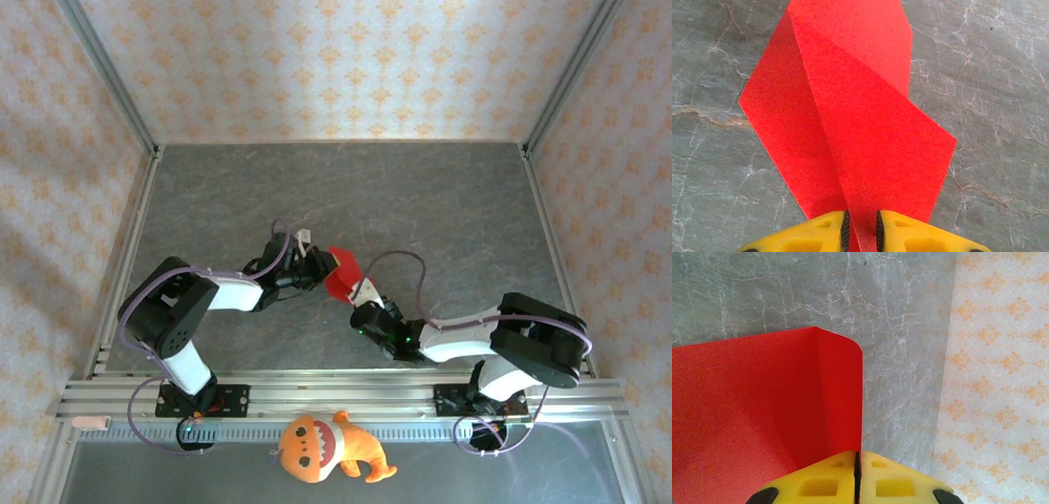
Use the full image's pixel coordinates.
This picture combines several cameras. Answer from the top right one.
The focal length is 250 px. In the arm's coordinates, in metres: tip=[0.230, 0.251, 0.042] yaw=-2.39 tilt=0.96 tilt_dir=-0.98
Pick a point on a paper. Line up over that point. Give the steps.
Paper: pixel (849, 105)
Spot straight below the gripper: (858, 226)
Error right in the picture ≈ -0.009 m
Error up in the picture ≈ 0.043 m
Picture right, in the arm's axes = (cos(yaw), sin(yaw)) = (cos(-2.39), sin(-2.39)) = (-0.731, -0.683)
Picture up, in the arm's axes = (-sin(yaw), cos(yaw)) = (0.683, -0.731)
Move = error right · picture right + error up · picture up = -0.009 · (-0.731, -0.683) + 0.043 · (0.683, -0.731) = (0.036, -0.025) m
Target = tip + move = (0.230, 0.251) + (0.036, -0.025) = (0.266, 0.226) m
Distance to move = √(0.036² + (-0.025)²) = 0.044 m
Lined up already (within 0.02 m)? 0.044 ≥ 0.02, so no
